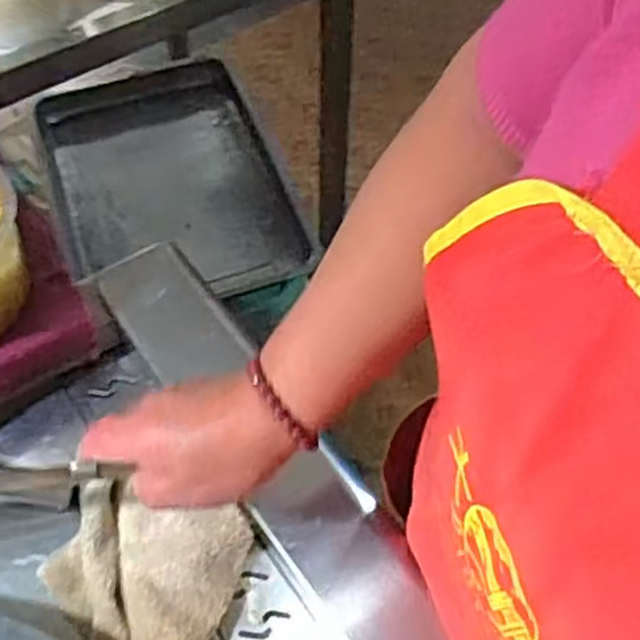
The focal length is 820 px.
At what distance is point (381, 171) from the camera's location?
0.426 m

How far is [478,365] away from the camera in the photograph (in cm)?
30.2

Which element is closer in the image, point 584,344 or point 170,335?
point 584,344

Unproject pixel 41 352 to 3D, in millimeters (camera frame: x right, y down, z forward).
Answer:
(-211, 25, 623)

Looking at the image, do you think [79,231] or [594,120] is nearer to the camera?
[594,120]

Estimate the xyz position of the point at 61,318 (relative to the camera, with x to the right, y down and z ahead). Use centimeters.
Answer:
(-19.6, -0.1, 62.6)

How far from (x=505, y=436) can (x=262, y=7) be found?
82.0cm

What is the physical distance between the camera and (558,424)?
257 mm

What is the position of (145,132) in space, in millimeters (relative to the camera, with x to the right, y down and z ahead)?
(-296, -318, 1398)

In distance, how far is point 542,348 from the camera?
258 mm

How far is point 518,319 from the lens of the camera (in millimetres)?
265

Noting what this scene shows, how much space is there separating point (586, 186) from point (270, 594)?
413mm

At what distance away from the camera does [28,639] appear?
48.5 centimetres

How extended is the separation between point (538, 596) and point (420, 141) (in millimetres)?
230

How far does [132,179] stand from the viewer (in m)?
1.331

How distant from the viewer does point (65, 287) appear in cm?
64.0

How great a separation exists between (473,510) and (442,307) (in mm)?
90

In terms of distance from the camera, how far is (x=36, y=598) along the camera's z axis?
0.563m

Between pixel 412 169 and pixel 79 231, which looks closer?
pixel 412 169

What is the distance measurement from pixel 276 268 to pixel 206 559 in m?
0.653

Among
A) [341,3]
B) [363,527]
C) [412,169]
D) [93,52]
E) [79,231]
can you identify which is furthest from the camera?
[79,231]

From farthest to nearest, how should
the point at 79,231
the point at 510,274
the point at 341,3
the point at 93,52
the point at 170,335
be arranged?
1. the point at 79,231
2. the point at 341,3
3. the point at 93,52
4. the point at 170,335
5. the point at 510,274

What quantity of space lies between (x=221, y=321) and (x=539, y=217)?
41.8cm
